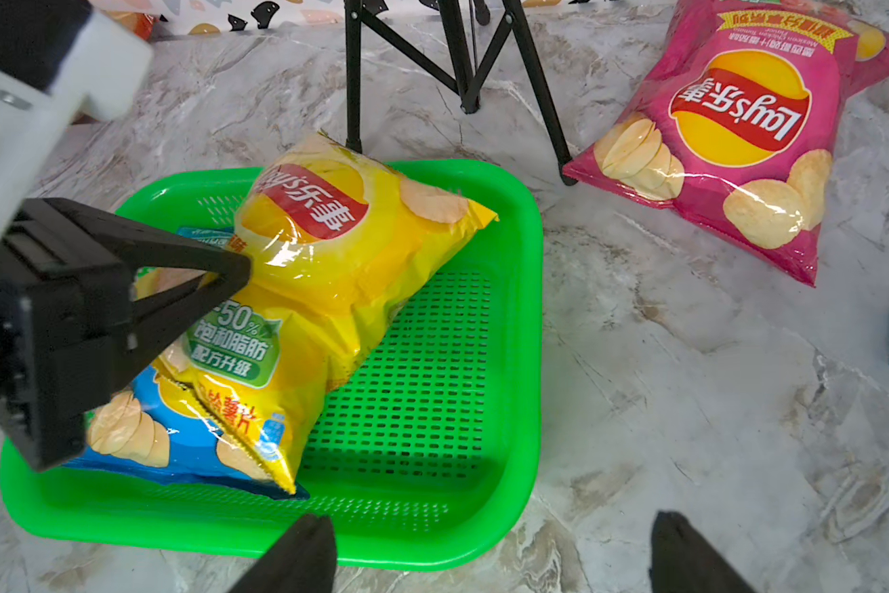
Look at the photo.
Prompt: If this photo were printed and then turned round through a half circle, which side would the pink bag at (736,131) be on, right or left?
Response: left

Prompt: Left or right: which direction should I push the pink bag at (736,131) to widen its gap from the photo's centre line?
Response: right

